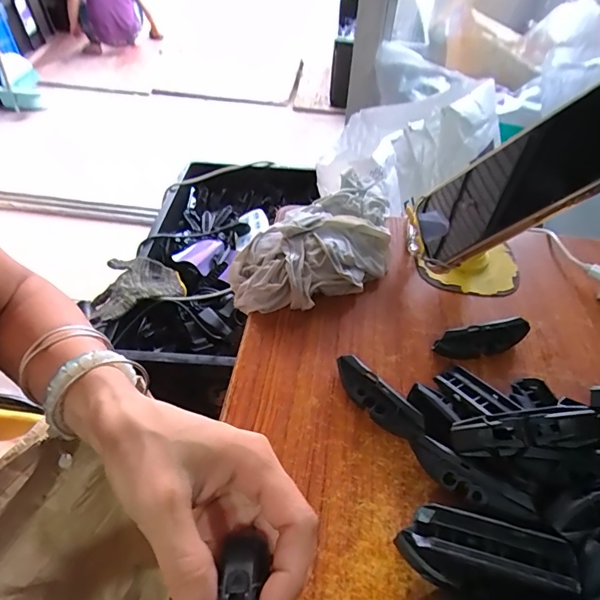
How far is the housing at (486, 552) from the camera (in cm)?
20.3
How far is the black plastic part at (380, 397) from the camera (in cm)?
27.6
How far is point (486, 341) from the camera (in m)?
0.304
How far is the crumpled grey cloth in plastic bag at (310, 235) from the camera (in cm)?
36.7
